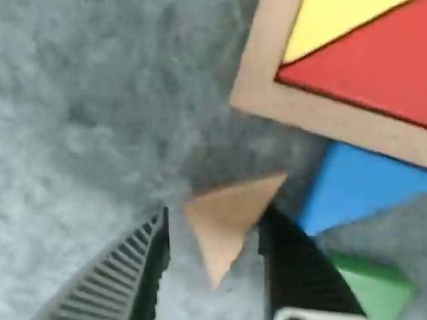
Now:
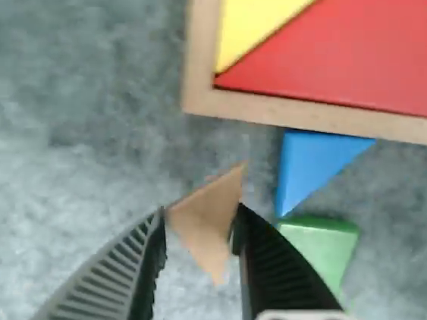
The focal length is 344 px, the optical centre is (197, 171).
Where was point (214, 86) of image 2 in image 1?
[275, 78]
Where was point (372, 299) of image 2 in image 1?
out of view
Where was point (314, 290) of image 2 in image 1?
on the gripper
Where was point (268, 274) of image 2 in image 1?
on the gripper
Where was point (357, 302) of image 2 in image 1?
out of view
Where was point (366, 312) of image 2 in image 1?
out of view
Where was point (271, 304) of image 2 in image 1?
on the gripper
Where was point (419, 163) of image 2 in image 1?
out of view
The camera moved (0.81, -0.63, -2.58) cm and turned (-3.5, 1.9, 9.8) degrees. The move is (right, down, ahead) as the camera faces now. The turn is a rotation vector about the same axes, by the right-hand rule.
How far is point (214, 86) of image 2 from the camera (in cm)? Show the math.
Same point in image 1: (275, 78)
Lens distortion: small
With the camera's turn undone = (275, 78) rotated by (3.5, -1.9, -9.8) degrees = (246, 45)
Disparity in y = 45 - 86 = -41 px
Pixels from centre = 45 - 171 = -126 px
Depth = (focal length * move down - pixels from centre * move ahead) / disparity = (344 * (-0.63) - (-126) * (-2.58)) / (-41) = (-216.72 - 325.08) / (-41) = -541.8 / (-41) = 13.2 cm
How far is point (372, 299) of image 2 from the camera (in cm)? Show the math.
Same point in image 1: out of view, so can't triangulate
Depth by eye: about 18.6 cm
